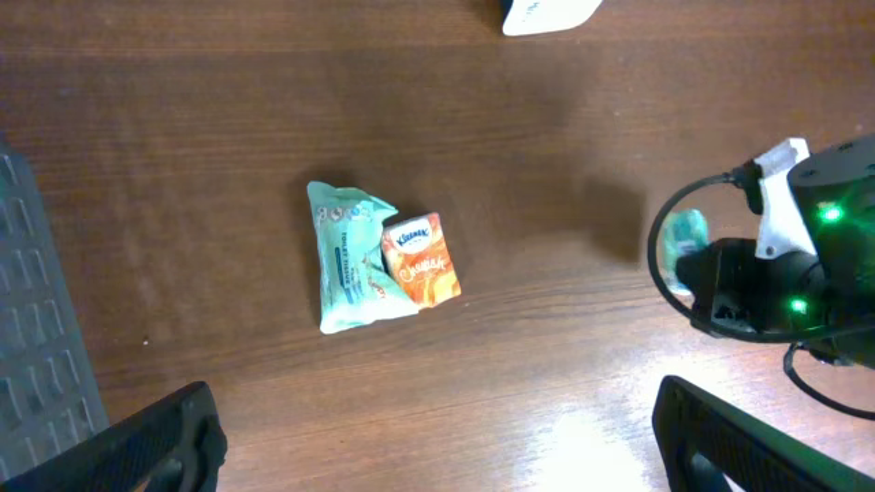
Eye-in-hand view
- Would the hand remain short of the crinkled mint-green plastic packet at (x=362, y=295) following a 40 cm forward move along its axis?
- no
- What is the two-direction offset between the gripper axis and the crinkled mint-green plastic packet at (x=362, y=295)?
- left by 6.1 cm, down by 11.9 cm
